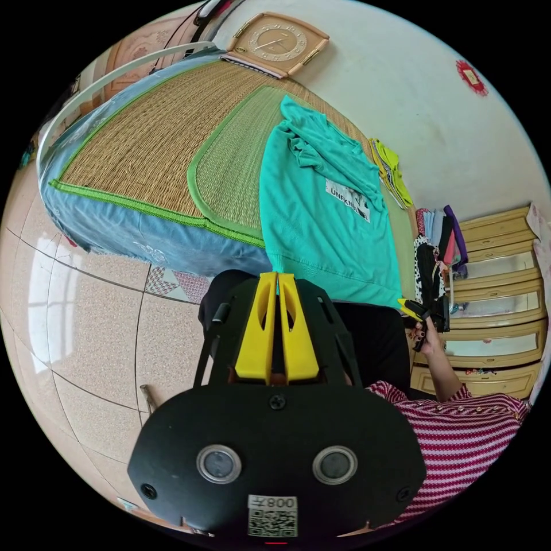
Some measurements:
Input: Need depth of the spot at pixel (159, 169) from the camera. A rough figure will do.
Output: 18 centimeters
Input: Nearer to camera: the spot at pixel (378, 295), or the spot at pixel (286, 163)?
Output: The spot at pixel (286, 163)
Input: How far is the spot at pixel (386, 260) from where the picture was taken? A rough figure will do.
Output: 48 centimeters
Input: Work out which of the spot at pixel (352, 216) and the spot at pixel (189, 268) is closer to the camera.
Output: The spot at pixel (189, 268)
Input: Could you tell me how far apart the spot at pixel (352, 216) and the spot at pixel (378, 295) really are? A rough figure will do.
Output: 24 centimeters
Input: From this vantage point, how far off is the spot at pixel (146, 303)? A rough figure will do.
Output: 57 centimeters
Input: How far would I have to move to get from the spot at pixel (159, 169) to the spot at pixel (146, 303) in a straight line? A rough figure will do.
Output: 62 centimeters
